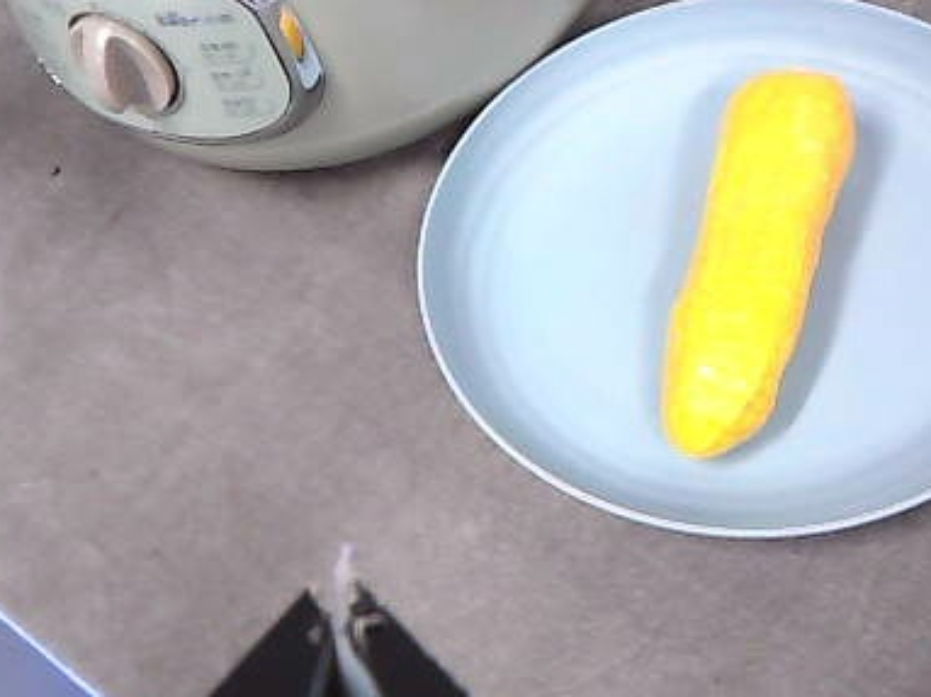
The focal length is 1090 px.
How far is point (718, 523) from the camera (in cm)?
31.4
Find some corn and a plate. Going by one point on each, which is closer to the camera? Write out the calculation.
Corn: at (764, 256), depth ≈ 32.5 cm
Plate: at (560, 309), depth ≈ 37.0 cm
Comparison: 32.5 < 37.0
Closer: corn
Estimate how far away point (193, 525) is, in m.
0.38
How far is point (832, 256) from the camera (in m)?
0.35
